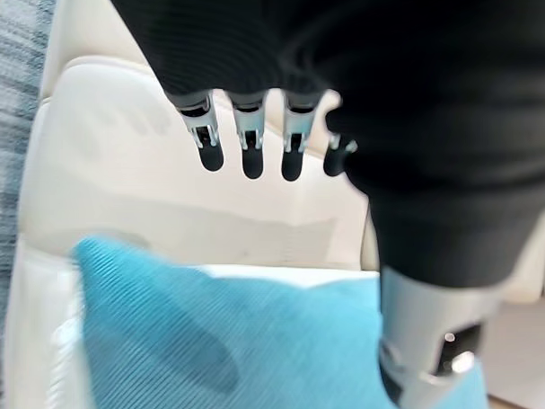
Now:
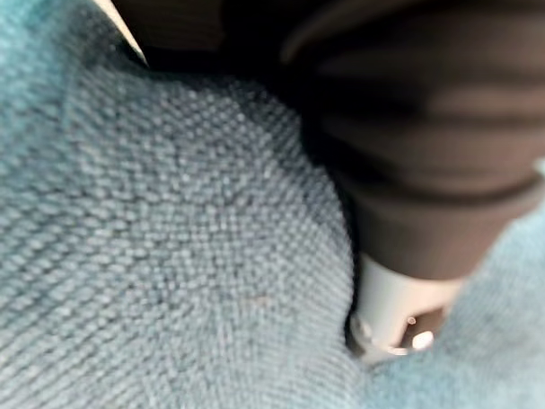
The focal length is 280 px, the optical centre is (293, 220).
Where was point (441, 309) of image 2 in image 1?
on the gripper
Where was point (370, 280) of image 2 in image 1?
on the gripper
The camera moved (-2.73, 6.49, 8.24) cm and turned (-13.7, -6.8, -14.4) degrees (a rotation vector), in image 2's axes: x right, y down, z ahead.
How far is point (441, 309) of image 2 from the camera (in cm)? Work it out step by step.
In image 1: it moves with the camera, so can't triangulate
Depth ≈ 6.5 cm
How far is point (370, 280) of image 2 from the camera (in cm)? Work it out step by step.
In image 1: it moves with the camera, so can't triangulate
Depth ≈ 6.5 cm
